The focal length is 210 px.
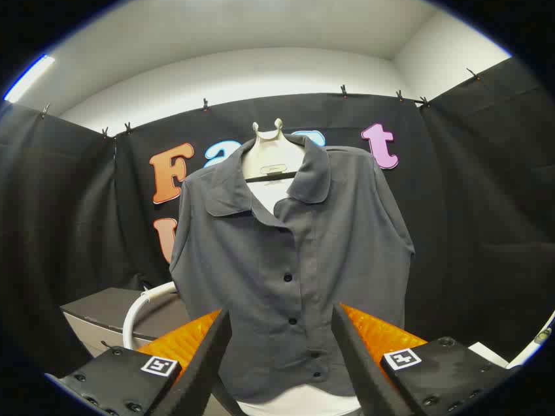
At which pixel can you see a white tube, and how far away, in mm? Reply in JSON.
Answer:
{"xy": [134, 309], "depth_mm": 407}

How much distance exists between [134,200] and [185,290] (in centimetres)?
109.5

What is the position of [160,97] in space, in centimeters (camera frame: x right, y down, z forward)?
(-83.4, -93.5, 117.3)

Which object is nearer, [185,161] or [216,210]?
[216,210]

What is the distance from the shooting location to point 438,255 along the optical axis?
0.88 metres

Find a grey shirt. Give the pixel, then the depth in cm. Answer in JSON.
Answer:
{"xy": [291, 261], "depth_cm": 36.9}

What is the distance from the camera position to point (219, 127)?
112.1cm

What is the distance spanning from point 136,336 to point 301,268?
1.478 ft

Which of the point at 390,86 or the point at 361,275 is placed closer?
the point at 361,275

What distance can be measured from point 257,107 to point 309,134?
1.189 ft

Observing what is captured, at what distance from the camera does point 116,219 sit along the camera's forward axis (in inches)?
42.38

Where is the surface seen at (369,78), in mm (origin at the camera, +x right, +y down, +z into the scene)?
(642, -1087, 1151)

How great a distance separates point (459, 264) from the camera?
0.79 metres

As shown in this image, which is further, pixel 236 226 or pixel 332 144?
pixel 332 144

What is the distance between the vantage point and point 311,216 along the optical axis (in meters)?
0.38

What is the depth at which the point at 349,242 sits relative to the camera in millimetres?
367

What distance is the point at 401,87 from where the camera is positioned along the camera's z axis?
1.14m

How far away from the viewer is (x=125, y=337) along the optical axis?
12.56 inches

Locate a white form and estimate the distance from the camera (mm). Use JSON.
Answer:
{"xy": [269, 155], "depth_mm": 429}

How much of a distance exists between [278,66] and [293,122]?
61.8cm
